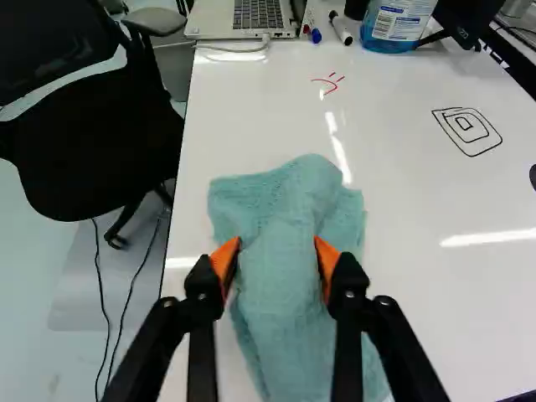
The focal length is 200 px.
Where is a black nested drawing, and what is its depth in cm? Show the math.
Position in the image: (469, 131)
Opposite edges: (451, 107), (487, 151)
Size in the image = √((487 − 451)² + (151 − 107)²) = 57 px
Physical size ≈ 8.9 cm
Depth = focal length × physical size / size in the image = 200 × 8.9 / 57 = 31.2 cm
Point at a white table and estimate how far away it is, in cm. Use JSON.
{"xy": [402, 293], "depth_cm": 19.7}
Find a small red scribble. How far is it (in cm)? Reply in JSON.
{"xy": [328, 81], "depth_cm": 34.4}
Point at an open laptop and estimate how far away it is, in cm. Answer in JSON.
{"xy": [243, 12], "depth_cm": 43.1}
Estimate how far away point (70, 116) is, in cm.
62.7
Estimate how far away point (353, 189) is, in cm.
24.8
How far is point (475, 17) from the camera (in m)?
0.298
